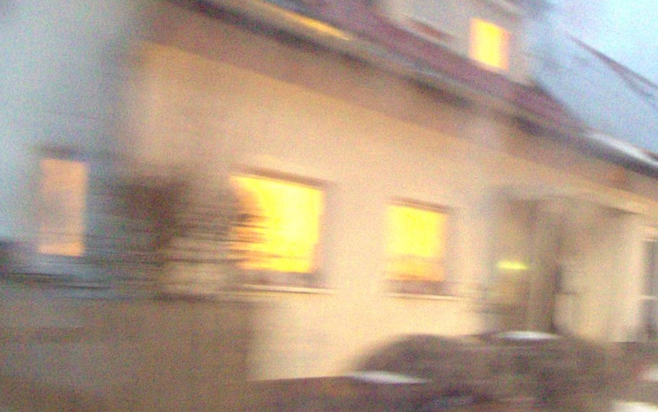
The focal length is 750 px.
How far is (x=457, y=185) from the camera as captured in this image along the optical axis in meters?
10.3

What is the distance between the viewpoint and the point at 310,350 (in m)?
8.50

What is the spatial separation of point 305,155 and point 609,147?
19.0 ft

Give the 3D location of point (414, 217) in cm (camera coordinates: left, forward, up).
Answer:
(-117, 1022, -15)

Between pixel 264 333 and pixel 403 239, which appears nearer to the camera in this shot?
pixel 264 333

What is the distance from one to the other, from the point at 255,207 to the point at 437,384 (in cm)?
232

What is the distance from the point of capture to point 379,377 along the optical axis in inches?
260

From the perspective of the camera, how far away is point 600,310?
13618mm

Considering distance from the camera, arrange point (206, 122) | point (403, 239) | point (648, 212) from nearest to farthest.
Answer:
point (206, 122), point (403, 239), point (648, 212)

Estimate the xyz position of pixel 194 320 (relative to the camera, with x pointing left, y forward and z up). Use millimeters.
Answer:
(904, 5285, -759)

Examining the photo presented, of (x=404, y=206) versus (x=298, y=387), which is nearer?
(x=298, y=387)

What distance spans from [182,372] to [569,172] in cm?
894

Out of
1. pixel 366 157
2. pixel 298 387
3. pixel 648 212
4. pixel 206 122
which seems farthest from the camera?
pixel 648 212

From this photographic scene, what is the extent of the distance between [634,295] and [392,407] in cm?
923

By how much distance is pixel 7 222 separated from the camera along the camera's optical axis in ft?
29.9

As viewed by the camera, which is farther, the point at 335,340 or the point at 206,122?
the point at 335,340

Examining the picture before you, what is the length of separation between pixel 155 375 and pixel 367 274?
4117mm

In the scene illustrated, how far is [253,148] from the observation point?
8116mm

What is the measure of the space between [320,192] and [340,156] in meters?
0.49

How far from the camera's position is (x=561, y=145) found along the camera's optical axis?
12.1 meters

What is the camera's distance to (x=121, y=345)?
5.19 metres

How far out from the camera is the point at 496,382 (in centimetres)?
681

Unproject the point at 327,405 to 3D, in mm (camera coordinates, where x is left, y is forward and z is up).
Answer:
(20, 8243, -2120)
